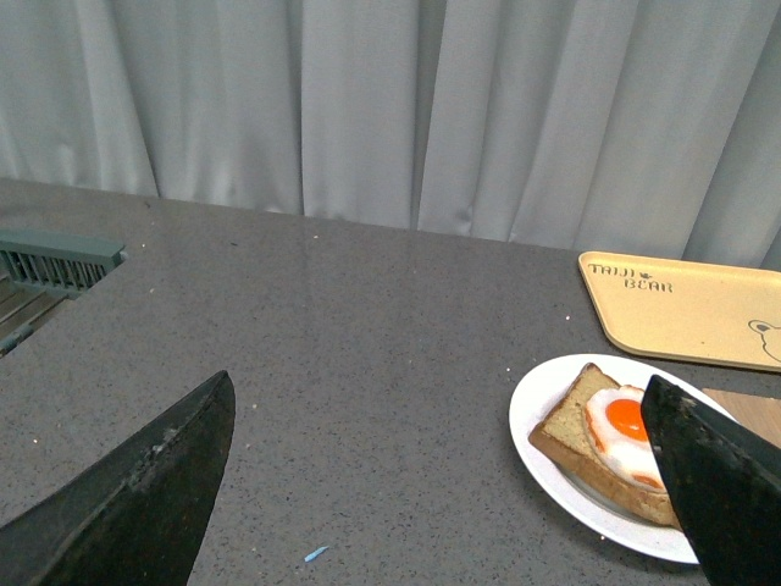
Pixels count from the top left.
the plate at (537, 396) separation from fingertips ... 14.3 in
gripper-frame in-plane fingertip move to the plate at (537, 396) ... 4.8 in right, 8.9 in down
